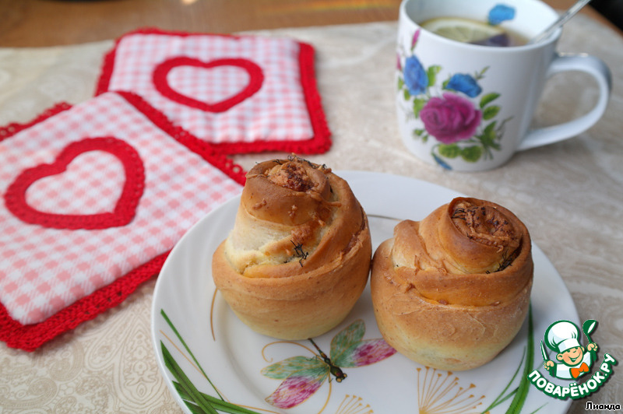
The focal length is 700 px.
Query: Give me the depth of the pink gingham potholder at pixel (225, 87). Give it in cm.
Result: about 46.1 cm
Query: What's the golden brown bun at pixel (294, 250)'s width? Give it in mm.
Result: about 75 mm
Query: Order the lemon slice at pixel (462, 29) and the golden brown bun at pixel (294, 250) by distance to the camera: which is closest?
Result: the golden brown bun
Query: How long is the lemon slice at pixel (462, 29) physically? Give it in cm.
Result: about 4.7 cm
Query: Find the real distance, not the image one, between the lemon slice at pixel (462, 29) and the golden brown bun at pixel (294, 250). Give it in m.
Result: about 0.187 m
